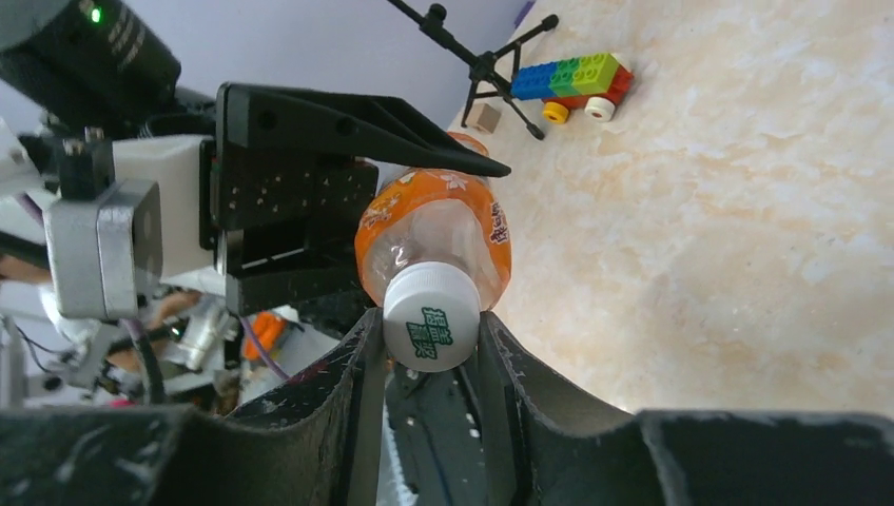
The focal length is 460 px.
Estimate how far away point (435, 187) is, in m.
0.172
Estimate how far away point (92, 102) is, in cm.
20.1
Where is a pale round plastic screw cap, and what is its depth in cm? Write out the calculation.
Pixel: (432, 297)
Edge pixels: (431, 261), (431, 371)
Size in the image = 371 − 261 = 110 px
Actual size ≈ 3.3 cm
Distance = focal length × actual size ÷ size in the image = 460 × 3.3 ÷ 110 = 13.8 cm
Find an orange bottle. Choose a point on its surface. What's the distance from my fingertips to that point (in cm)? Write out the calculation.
Where the fingertips would meet: pixel (435, 319), depth ≈ 14.9 cm
Orange bottle: pixel (432, 247), depth ≈ 15.5 cm
Ahead = object depth − fingertip depth = 15.5 − 14.9 = 0.6 cm
Right of the fingertips ≈ -0.1 cm
Down from the fingertips ≈ -2.3 cm
Distance = √(ahead² + right² + down²) = √(0.6² + (-0.1)² + (-2.3)²) = 2.4 cm
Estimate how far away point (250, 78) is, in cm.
66.2
